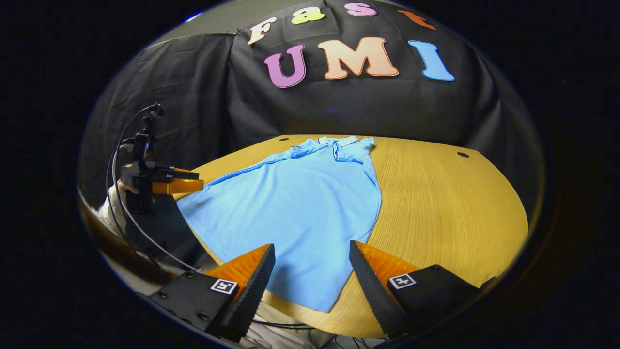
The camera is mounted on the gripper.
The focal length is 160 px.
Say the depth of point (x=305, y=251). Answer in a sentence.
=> From where the picture was taken, point (x=305, y=251) is about 16.0 centimeters away.
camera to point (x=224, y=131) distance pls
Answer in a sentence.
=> Point (x=224, y=131) sits 91.4 centimeters from the camera.
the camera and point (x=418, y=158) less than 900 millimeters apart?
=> yes
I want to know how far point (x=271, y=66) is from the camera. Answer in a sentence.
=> The z-distance from the camera to point (x=271, y=66) is 66.3 centimeters.
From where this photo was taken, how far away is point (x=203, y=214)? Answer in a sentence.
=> Relative to the camera, point (x=203, y=214) sits at a depth of 23.9 centimeters.
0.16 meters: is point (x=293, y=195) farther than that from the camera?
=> yes
